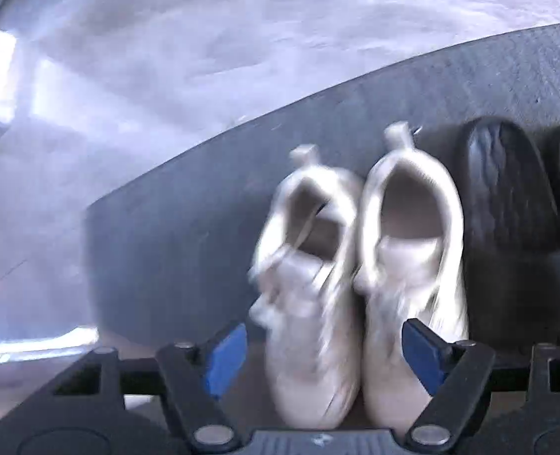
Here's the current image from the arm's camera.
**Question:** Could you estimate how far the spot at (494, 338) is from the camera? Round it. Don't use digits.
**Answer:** thirty-five centimetres

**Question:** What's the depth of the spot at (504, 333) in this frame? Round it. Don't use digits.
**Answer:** thirty-four centimetres

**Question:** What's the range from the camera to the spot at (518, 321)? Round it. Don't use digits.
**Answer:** thirty-four centimetres

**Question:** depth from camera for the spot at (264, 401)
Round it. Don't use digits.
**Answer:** forty-five centimetres

